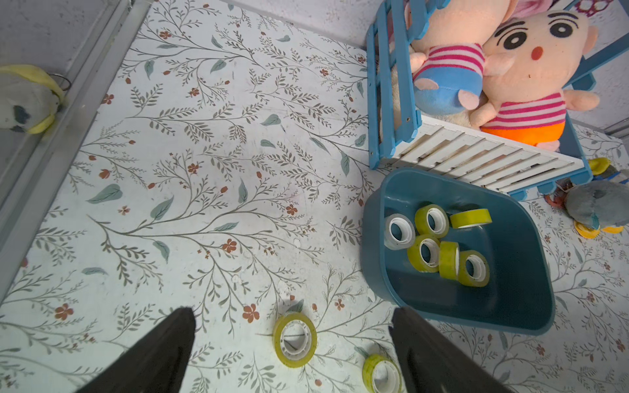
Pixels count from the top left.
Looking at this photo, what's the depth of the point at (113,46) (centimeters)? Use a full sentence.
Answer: In camera coordinates, the point at (113,46) has a depth of 32.9 centimeters.
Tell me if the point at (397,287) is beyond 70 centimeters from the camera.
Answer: Nope
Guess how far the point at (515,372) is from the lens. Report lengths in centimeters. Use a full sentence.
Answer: Measured from the camera, the point at (515,372) is 29.6 centimeters away.
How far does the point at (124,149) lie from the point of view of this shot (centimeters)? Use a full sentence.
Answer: From where the picture was taken, the point at (124,149) is about 27.2 centimeters away.
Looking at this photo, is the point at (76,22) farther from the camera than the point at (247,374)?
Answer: Yep
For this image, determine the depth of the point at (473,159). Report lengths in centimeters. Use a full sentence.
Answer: The point at (473,159) is at a depth of 33.1 centimeters.
